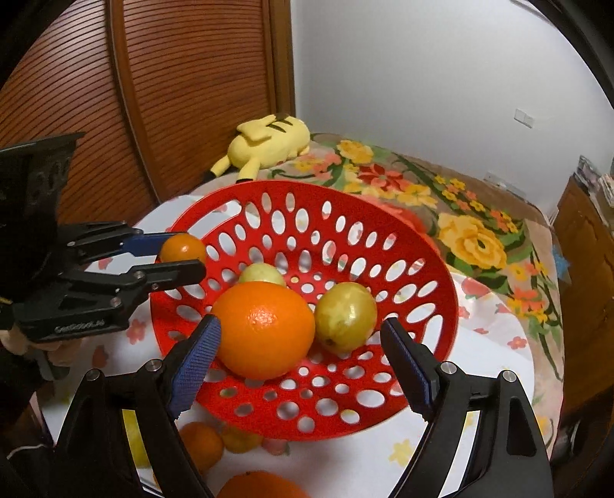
delta depth pixel 441,196 vs the small orange at 182,248? I need it in centimetres. Format: JSON
Answer:
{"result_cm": 70.1}
delta depth the yellow-green fruit at 345,316 vs pixel 426,371? I need it in centimetres. Format: JSON
Answer:
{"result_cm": 11.4}
delta depth pixel 365,95 vs pixel 355,149? I need it in centimetres. Format: JSON
Answer:
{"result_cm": 41.7}
delta depth pixel 492,282 vs pixel 361,272? I need it in centimetres. Format: JSON
Answer:
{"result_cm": 30.2}
How much distance separates the camera from pixel 368,152? I need it in centimetres. Format: JSON
Answer:
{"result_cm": 108.8}
Give an estimate of the distance between the small orange at 182,248 and the yellow-green fruit at 345,316. I need it in centimetres. Format: JSON
Answer:
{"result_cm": 13.4}
Let me check the distance from pixel 368,152 to pixel 441,196. I need it in centimetres. Format: JSON
Answer:
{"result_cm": 43.8}
